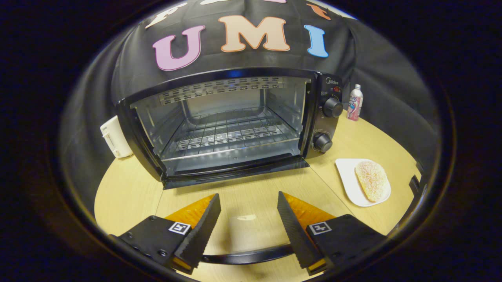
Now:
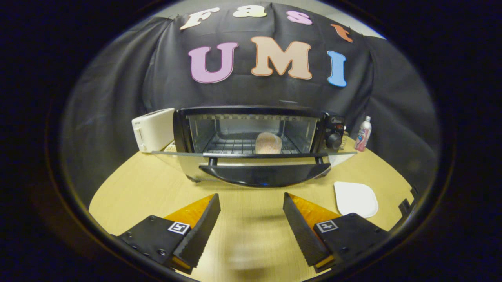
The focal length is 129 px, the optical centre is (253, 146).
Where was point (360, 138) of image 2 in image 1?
[352, 106]
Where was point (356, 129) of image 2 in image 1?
[345, 98]
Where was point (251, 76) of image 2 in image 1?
[221, 54]
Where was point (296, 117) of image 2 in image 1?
[278, 80]
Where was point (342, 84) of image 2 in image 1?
[324, 55]
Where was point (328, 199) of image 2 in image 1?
[332, 181]
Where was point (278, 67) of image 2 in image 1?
[251, 42]
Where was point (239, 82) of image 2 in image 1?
[210, 62]
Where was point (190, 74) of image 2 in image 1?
[156, 64]
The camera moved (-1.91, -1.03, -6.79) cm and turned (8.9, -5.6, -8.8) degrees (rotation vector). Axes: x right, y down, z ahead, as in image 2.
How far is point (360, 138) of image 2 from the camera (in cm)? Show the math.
Match in image 1: (352, 106)
Lens distortion: too large to triangulate
Depth ≈ 44.5 cm
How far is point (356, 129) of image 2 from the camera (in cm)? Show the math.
Match in image 1: (345, 98)
Lens distortion: too large to triangulate
Depth ≈ 73.2 cm
